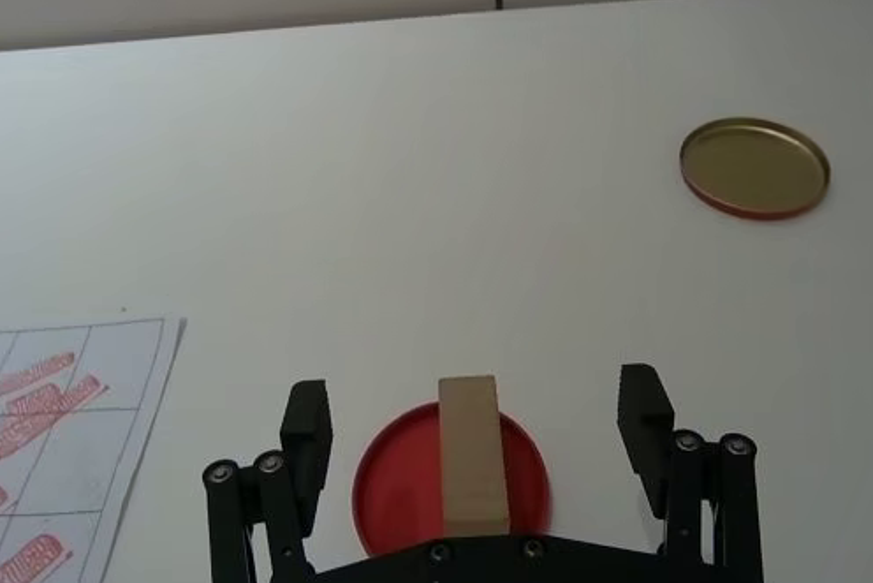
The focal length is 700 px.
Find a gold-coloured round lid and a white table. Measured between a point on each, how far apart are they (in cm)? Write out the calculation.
Gold-coloured round lid: at (754, 164), depth ≈ 31.4 cm
White table: at (333, 178), depth ≈ 33.8 cm
Offset across the image ≈ 19.5 cm
Depth offset = 33.8 - 31.4 = 2.4 cm
Straight-line distance = sqrt(offset across the image^2 + depth offset^2) = sqrt(19.5^2 + 2.4^2) = 19.6 cm
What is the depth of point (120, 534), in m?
0.233
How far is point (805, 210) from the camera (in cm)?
29.4
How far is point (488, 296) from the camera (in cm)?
28.3
